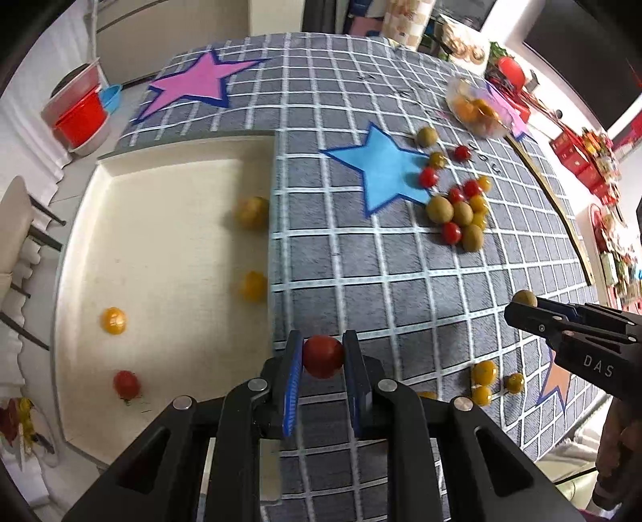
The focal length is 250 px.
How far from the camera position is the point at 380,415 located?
66 millimetres

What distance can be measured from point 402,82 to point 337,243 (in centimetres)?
32.9

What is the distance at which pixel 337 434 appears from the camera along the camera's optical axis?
0.156 m

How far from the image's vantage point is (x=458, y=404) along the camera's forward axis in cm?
6.0

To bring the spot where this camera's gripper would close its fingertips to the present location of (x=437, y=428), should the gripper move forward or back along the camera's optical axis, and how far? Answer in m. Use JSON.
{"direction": "back", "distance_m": 0.071}

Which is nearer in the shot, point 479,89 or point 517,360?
point 517,360

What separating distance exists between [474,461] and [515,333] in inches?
9.01

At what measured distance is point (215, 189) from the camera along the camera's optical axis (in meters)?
0.200

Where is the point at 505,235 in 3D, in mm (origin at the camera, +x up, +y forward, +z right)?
(45, 231, 215)

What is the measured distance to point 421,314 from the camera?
0.190 metres

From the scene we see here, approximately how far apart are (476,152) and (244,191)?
31.0 cm

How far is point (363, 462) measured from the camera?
151mm

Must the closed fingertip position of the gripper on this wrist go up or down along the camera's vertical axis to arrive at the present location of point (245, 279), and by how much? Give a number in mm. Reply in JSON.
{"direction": "up", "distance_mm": 31}

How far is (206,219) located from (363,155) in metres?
0.166

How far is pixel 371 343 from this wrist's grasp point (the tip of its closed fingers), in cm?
6.4

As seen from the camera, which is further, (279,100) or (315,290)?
(279,100)

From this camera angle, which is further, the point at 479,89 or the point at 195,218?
the point at 479,89

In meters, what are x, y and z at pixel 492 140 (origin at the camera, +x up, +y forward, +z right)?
(0.220, 0.293, 0.279)

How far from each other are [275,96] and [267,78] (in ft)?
0.201

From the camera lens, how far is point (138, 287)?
0.164 metres

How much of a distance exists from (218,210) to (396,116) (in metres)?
0.246

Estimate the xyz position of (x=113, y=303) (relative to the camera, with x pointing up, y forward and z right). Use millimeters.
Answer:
(-26, 155, -181)

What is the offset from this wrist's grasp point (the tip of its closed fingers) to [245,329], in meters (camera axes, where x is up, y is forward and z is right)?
(-0.005, 0.039, -0.056)

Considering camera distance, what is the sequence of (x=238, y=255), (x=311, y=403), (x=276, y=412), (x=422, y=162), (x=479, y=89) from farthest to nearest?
(x=479, y=89)
(x=422, y=162)
(x=238, y=255)
(x=311, y=403)
(x=276, y=412)

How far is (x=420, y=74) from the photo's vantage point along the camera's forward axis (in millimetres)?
327

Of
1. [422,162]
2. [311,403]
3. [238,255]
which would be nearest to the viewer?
[311,403]

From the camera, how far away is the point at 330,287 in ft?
0.617
